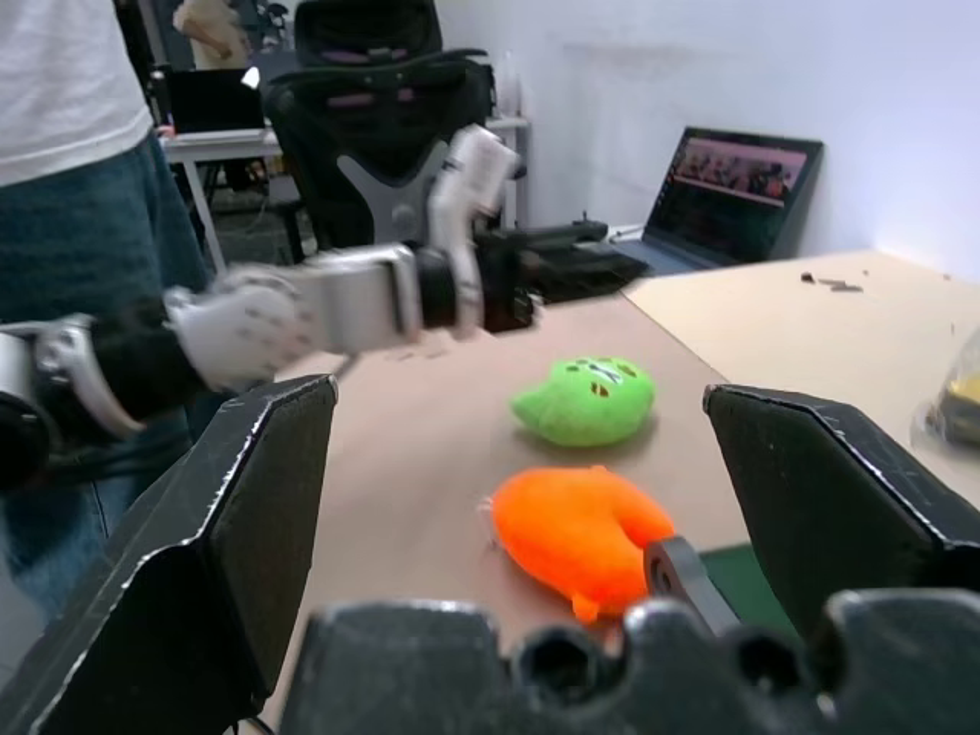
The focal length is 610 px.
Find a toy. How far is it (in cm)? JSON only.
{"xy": [590, 403], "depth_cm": 41.3}
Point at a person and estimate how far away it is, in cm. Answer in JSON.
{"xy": [77, 153], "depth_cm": 57.6}
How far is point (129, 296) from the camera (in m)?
0.64
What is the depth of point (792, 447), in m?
0.08
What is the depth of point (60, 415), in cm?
30.0
